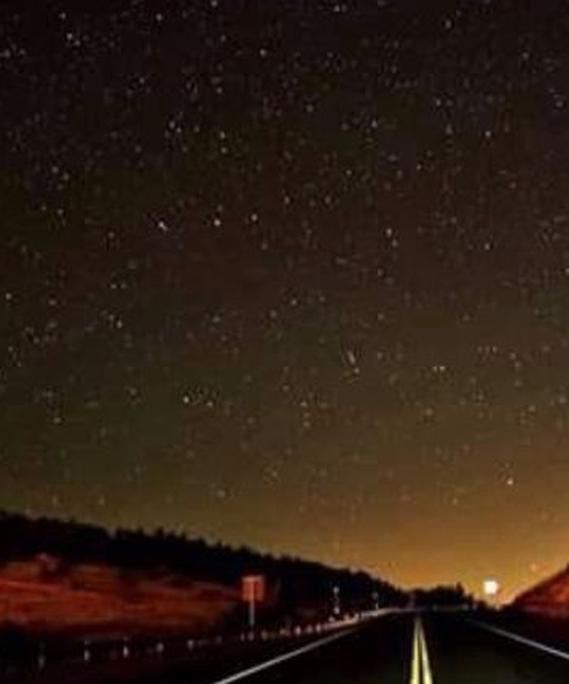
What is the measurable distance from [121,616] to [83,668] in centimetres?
4746

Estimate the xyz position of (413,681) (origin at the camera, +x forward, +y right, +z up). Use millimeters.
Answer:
(26648, 2479, -6479)

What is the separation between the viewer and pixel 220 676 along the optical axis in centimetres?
3002

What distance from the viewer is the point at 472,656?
36.4 meters

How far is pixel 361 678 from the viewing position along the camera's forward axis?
28134mm

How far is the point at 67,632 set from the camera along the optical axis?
208 feet

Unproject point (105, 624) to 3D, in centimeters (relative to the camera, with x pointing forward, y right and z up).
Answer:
(7256, -910, -1445)

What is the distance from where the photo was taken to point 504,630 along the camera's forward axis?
58517 mm

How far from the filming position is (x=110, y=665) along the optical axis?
3680 cm

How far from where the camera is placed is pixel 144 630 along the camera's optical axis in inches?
2712

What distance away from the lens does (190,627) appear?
72.1 meters

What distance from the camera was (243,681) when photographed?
27.9m

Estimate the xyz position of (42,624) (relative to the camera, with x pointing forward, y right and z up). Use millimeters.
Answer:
(67726, -11504, -13441)
